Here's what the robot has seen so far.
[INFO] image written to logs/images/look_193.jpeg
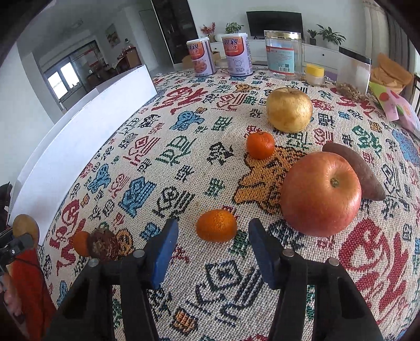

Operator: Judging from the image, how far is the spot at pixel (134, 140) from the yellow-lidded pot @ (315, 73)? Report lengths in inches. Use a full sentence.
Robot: The segment joining the spot at pixel (134, 140) and the yellow-lidded pot @ (315, 73) has a length of 16.1 inches.
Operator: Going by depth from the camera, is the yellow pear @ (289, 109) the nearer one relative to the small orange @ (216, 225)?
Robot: No
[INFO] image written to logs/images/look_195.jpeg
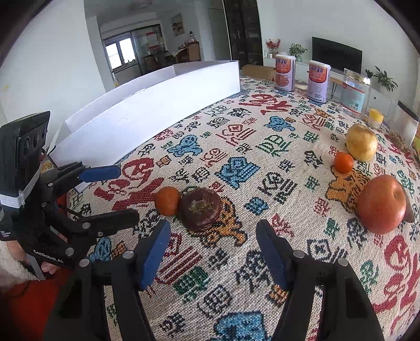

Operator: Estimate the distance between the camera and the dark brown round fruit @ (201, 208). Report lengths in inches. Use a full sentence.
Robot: The z-distance from the camera to the dark brown round fruit @ (201, 208) is 5.9 inches.
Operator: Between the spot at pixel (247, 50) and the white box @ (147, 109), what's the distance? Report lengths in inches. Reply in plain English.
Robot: Straight-line distance, the spot at pixel (247, 50) to the white box @ (147, 109): 131.9 inches.
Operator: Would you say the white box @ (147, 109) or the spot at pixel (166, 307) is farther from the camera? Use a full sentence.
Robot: Seen from the camera, of the white box @ (147, 109) and the spot at pixel (166, 307) the further one is the white box @ (147, 109).
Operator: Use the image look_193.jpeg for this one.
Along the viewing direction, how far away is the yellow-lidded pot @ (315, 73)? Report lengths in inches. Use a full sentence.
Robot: The camera depth at the yellow-lidded pot @ (315, 73) is 9.8 inches.
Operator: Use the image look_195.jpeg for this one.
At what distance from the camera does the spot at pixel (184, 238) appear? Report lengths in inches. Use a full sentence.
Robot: The spot at pixel (184, 238) sits 6.1 inches from the camera.
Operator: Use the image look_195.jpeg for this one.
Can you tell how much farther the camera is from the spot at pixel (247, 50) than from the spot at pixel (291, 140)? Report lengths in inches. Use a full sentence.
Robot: Relative to the spot at pixel (291, 140), the spot at pixel (247, 50) is further back by 84.6 inches.
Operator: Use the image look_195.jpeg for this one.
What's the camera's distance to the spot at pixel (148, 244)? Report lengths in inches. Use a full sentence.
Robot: The z-distance from the camera to the spot at pixel (148, 244) is 3.3 inches.
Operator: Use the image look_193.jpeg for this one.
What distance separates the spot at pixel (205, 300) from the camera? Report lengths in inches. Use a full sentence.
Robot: The camera is separated from the spot at pixel (205, 300) by 4.1 inches.
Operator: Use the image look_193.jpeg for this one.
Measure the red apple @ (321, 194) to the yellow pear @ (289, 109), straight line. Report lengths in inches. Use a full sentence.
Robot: The distance from the red apple @ (321, 194) to the yellow pear @ (289, 109) is 4.7 inches.
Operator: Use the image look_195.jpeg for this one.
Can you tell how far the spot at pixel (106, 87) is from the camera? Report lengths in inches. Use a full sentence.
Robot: As far as I can tell, the spot at pixel (106, 87) is 92.3 inches from the camera.
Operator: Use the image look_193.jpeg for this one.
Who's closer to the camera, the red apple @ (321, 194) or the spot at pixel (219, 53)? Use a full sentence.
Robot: The nearer to the camera, of the red apple @ (321, 194) and the spot at pixel (219, 53), is the red apple @ (321, 194).
